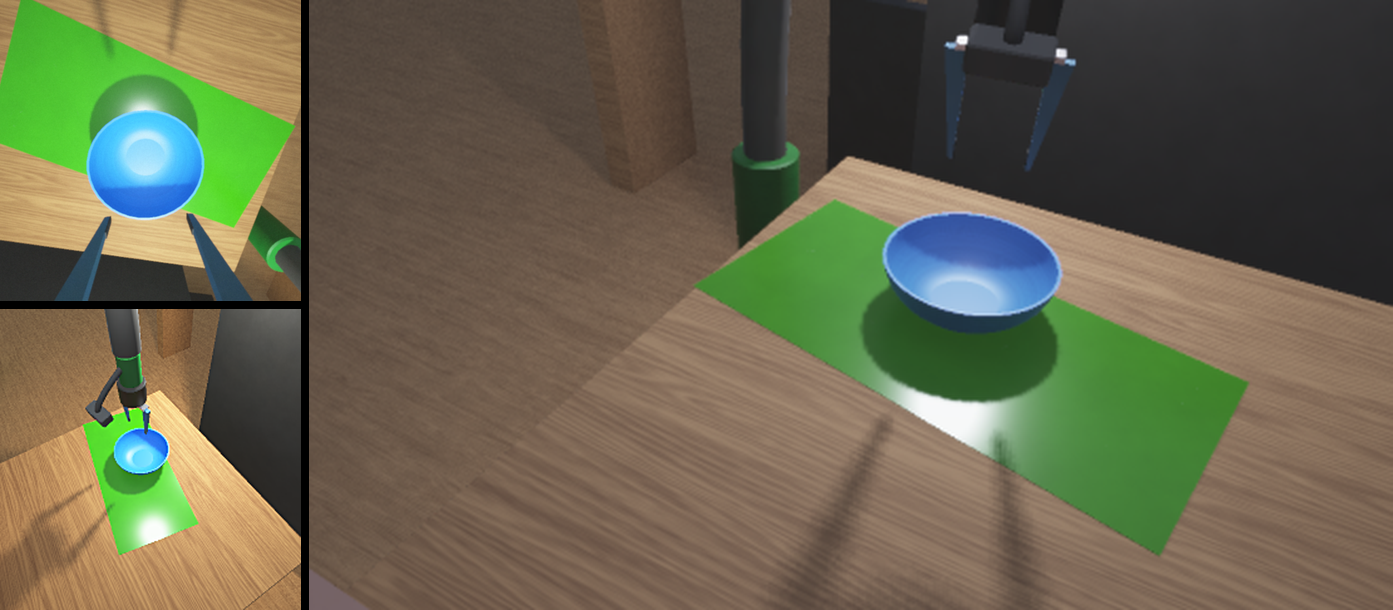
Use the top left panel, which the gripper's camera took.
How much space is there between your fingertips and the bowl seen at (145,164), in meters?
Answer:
Approx. 0.163 meters
